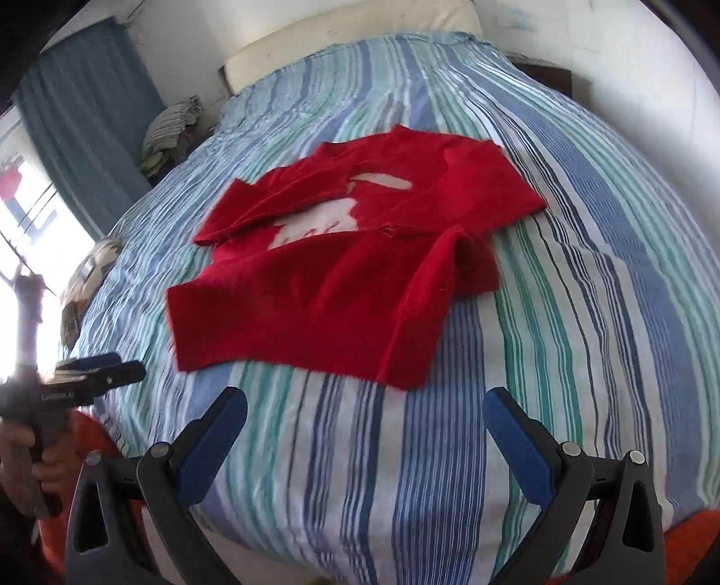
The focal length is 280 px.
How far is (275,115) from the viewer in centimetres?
91.8

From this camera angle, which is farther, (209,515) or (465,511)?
(209,515)

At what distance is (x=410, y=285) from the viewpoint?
18.4cm

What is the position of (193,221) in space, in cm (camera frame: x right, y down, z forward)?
(-33.9, -17.9, 46.2)

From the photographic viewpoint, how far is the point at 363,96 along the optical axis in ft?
2.389

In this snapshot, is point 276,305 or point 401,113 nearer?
point 276,305

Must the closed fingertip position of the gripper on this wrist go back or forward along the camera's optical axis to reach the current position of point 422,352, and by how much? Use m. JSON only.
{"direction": "forward", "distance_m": 0.042}

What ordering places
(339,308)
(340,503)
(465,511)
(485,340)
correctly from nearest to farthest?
(465,511) → (340,503) → (485,340) → (339,308)

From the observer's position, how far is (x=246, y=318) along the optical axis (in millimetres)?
234

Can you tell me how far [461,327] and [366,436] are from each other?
9.9 centimetres

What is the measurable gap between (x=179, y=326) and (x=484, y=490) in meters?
0.300

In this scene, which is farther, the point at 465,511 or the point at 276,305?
the point at 276,305

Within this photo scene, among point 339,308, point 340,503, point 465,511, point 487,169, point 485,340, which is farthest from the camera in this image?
point 487,169

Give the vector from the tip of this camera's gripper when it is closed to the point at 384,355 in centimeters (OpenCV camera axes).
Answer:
(1.5, -0.5, 5.7)

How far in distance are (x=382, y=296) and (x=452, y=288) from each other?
54 millimetres

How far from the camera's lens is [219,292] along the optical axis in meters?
0.246

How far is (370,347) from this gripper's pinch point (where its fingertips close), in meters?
0.064

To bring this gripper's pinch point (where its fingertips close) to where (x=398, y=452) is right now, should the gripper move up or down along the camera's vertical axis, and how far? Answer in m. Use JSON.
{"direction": "down", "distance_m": 0.052}

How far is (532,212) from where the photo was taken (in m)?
0.226

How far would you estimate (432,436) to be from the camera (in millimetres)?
154

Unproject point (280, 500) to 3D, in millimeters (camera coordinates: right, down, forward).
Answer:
(-58, 136, 157)

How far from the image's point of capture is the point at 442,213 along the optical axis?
244 millimetres

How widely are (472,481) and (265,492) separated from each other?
0.471 ft

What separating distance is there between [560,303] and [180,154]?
8.252ft

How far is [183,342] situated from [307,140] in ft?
1.594

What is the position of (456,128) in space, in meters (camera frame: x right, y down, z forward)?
(0.154, -0.296, 0.360)

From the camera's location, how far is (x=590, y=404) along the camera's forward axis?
0.416 feet
